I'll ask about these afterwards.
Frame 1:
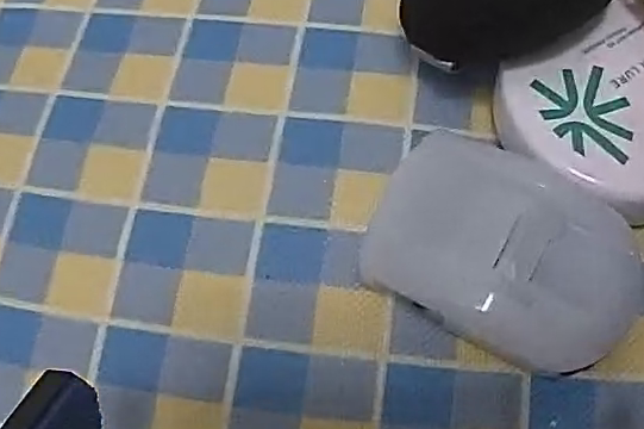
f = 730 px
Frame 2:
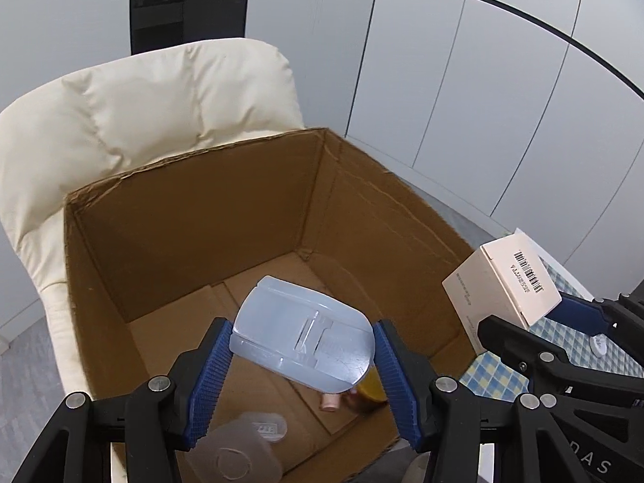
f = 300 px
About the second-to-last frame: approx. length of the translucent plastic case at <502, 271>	2 inches.
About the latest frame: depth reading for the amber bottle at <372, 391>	12 inches.
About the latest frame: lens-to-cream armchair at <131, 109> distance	13 inches.
